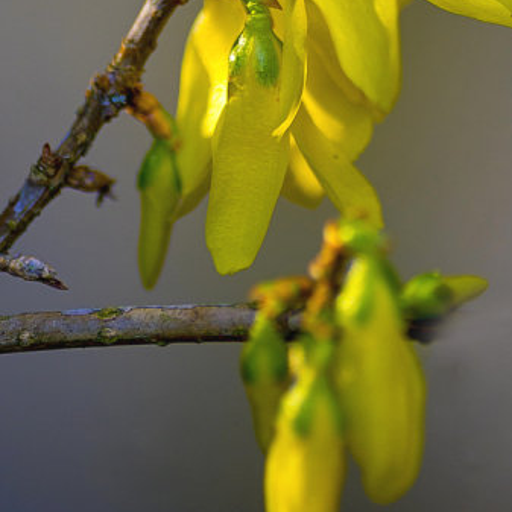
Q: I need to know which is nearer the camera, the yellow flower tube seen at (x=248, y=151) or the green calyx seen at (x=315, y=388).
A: The green calyx.
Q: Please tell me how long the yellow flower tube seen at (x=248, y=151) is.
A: Looks like 0.023m.
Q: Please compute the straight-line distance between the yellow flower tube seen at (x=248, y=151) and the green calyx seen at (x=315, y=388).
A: Looks like 0.028m.
